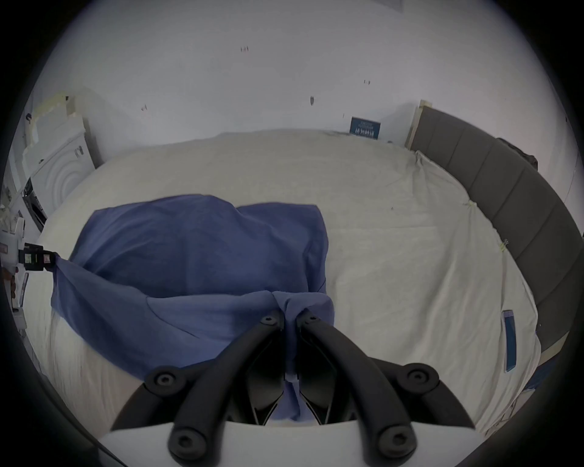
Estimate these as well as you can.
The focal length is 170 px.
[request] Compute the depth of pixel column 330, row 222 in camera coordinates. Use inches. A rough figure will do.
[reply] About 12in.
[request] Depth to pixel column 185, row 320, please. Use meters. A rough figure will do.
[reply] Depth: 0.15m.
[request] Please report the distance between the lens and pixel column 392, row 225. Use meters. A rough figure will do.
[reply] Estimated at 0.31m.
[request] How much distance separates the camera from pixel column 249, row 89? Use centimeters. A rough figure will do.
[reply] It's roughly 63cm from the lens.
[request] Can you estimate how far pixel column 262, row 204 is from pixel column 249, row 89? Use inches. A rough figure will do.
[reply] I get 29in.
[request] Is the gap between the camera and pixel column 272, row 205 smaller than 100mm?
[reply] No.
